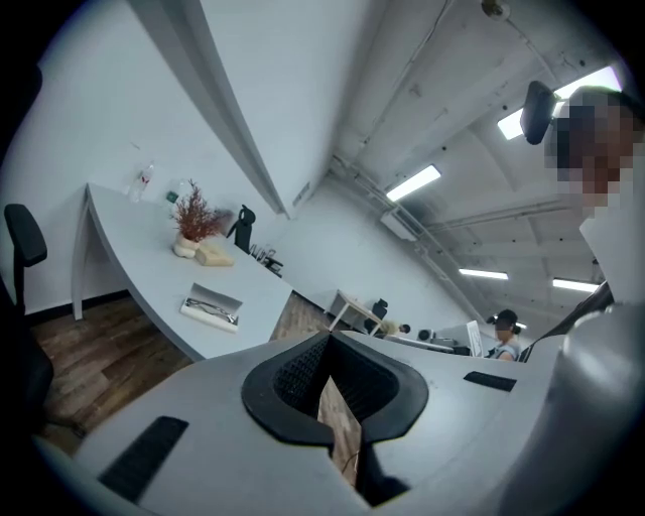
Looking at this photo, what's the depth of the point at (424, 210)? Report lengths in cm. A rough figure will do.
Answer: I'd say 309 cm.
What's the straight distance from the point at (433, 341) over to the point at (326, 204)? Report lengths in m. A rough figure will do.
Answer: 3.80 m or so.
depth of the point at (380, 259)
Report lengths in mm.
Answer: Roughly 3911 mm.
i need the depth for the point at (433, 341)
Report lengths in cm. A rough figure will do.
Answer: 18 cm.
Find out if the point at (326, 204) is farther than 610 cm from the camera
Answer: nope
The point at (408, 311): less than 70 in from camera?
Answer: nope
